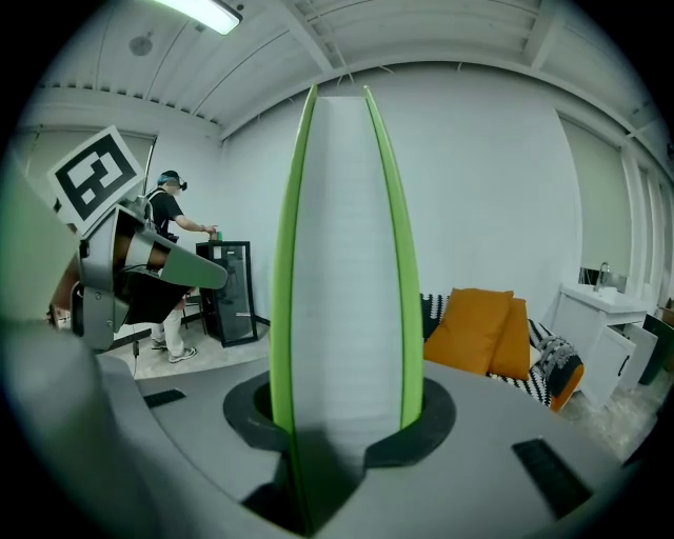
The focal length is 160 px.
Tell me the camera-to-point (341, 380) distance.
0.2 feet

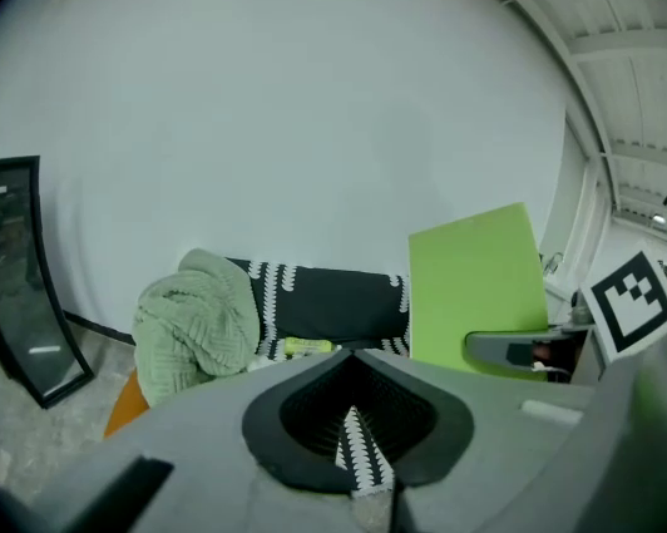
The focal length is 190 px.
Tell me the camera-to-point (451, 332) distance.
0.6 feet

